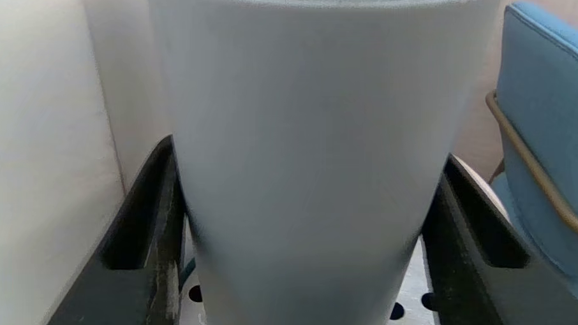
### Tell me: point (17, 143) or point (540, 82), which is nearer the camera?
point (17, 143)

### Is the distance from the camera to point (132, 97) smaller than the distance from the camera to point (36, 64)?
no

### depth of point (526, 81)
67.8 centimetres

### Give me the range from the camera to point (30, 312).
11.6 centimetres

### Distance of point (6, 243) from the lens?
10.3 centimetres

### Next, the distance between point (17, 143) and point (6, 243).
2.9 centimetres

